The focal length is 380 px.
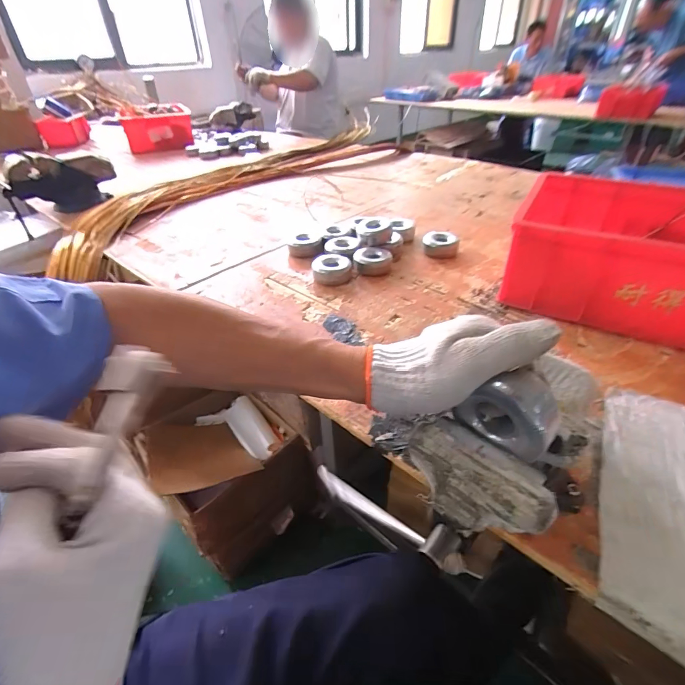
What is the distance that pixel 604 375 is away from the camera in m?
0.505

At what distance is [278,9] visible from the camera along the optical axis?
5.282 ft

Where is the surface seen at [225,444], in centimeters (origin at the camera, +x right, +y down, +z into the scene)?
(-31.5, 27.5, 102.7)

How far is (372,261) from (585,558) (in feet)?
1.835

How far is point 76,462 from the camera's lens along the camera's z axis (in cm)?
20.7

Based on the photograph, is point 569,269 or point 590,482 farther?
point 569,269

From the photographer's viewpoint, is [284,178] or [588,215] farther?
[284,178]

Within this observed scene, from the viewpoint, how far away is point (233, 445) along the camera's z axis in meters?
1.015

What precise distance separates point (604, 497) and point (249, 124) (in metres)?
2.295

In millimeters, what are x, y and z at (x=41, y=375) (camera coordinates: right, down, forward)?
(-202, 22, 257)

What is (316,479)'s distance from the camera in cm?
102.0

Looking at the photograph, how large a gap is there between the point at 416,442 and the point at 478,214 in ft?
2.718

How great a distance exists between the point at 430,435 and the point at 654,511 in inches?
9.95

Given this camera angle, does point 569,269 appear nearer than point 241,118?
Yes

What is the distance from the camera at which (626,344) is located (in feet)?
1.837

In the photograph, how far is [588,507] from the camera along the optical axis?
0.370 metres

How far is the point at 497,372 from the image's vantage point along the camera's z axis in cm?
25.7

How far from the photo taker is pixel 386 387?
0.277 meters

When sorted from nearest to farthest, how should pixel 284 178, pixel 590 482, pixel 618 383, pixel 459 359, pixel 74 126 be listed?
pixel 459 359, pixel 590 482, pixel 618 383, pixel 284 178, pixel 74 126

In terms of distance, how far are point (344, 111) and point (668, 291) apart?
211.3cm

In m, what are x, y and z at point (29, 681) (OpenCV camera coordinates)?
(-0.148, 0.160, 0.180)

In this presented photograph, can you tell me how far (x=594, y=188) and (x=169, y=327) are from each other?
2.557 ft

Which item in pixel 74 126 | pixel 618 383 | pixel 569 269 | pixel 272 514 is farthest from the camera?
pixel 74 126
